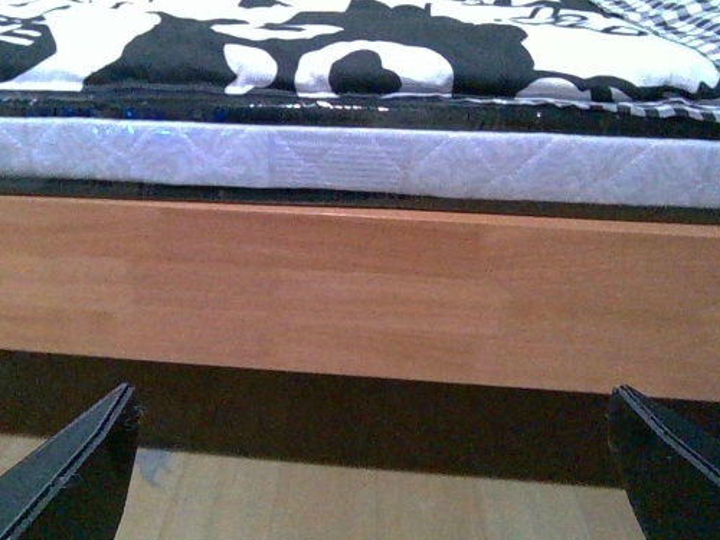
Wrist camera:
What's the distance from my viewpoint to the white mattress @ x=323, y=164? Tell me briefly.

I'd say 43.9cm.

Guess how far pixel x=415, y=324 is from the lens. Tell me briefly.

That's 47.6cm.

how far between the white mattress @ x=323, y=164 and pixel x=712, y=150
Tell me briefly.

They're about 28.2cm apart.

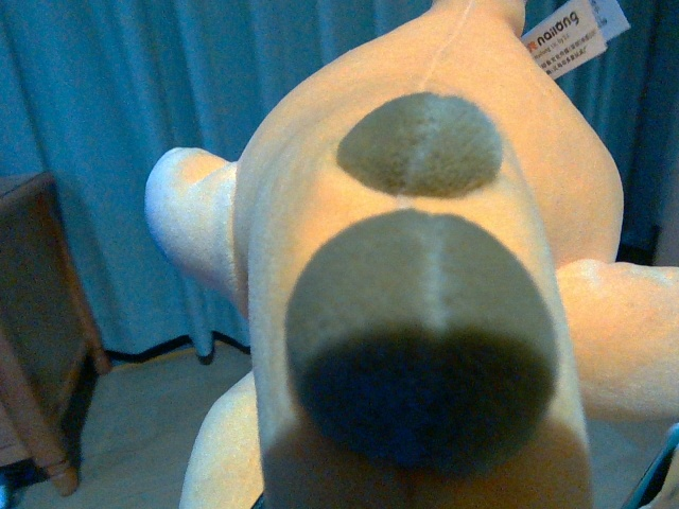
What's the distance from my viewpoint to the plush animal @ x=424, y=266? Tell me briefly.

I'd say 7.7cm.

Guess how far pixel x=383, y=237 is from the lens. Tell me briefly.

That's 8.1cm.

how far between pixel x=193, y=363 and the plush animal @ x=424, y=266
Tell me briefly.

They're about 104.1cm apart.

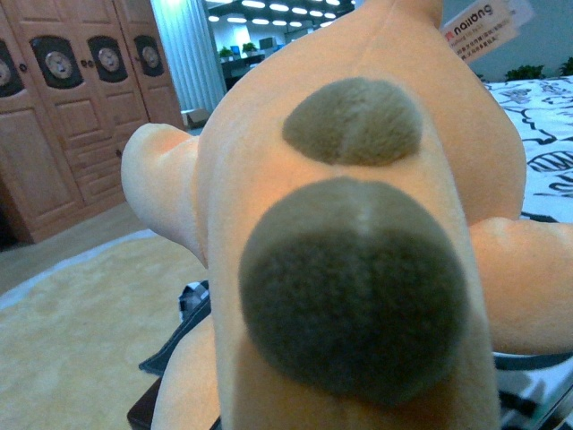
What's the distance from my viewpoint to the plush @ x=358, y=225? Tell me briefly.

I'd say 8.8cm.

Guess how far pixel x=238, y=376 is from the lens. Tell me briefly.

That's 9.5cm.

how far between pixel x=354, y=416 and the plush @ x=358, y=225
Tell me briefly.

They're about 4.5cm apart.

